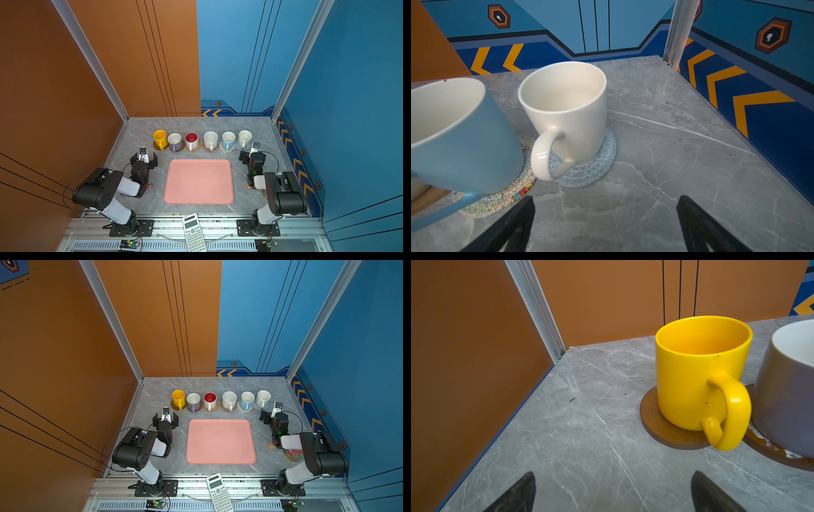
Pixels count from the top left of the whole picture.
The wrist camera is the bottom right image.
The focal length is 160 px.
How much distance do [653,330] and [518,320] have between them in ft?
1.173

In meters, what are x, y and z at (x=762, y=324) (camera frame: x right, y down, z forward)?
(0.328, -0.124, 0.351)

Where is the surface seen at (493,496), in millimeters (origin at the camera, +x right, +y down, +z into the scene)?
(-146, 127, 196)

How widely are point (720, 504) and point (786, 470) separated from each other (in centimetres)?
14.5

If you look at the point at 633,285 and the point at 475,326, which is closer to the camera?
the point at 475,326

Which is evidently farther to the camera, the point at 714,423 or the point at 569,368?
the point at 569,368

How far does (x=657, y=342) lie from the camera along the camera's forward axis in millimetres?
157

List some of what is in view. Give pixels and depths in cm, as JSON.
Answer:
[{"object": "yellow cup", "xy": [695, 373], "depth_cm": 13.5}, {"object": "brown disc coaster", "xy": [658, 423], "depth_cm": 20.8}]

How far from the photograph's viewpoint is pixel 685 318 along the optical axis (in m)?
0.183

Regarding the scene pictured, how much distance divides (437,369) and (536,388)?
6.12 inches

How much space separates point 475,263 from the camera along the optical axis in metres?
0.321

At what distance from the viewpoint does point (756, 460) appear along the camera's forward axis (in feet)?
0.528

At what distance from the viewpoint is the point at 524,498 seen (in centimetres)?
8.2

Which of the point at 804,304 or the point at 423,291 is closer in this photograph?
the point at 423,291

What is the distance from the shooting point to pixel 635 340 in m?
0.439

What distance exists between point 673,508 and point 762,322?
0.425 meters

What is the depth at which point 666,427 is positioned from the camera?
0.656 feet

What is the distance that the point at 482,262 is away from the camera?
1.093 feet
